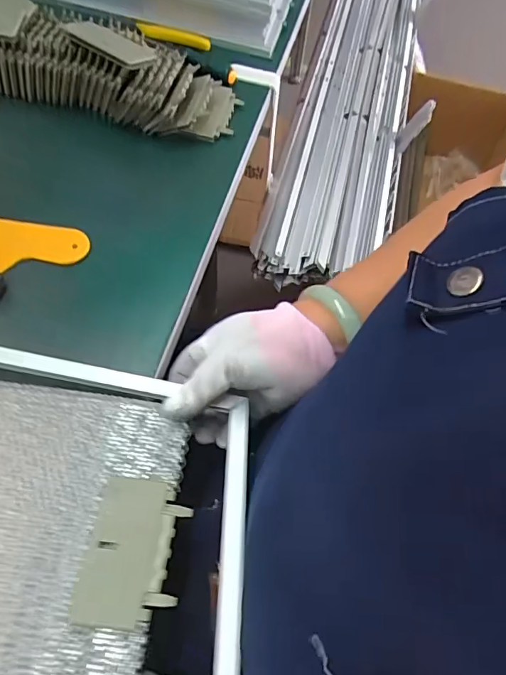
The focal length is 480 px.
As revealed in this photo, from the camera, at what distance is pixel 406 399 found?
187 mm

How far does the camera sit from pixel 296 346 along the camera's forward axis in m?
0.321

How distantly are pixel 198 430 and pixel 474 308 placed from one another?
223 millimetres

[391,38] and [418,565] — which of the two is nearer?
[418,565]

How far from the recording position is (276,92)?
59.3cm

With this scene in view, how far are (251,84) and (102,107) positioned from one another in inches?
6.86

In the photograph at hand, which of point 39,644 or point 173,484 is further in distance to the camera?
point 173,484

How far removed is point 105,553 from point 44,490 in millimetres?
61

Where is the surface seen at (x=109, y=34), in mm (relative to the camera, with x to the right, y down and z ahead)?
(-142, -300, 511)

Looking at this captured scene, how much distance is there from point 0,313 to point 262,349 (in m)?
0.229

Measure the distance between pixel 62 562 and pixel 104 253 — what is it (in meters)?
0.261

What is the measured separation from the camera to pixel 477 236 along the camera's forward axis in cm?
20.9

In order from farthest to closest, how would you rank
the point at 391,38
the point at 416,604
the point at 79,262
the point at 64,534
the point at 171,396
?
the point at 391,38, the point at 79,262, the point at 171,396, the point at 64,534, the point at 416,604

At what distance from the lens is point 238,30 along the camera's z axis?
23.33 inches

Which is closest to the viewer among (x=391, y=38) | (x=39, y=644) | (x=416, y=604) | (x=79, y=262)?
(x=416, y=604)

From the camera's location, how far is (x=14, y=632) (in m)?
0.259

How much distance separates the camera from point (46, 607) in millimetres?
266

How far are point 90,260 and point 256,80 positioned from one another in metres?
0.312

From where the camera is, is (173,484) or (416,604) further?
(173,484)

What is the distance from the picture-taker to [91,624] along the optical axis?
0.853ft

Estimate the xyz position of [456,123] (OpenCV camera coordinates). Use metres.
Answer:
(0.448, -0.464, 1.067)

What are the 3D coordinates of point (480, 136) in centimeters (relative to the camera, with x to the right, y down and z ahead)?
(51.8, -45.0, 109.9)

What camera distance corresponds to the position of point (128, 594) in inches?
10.55
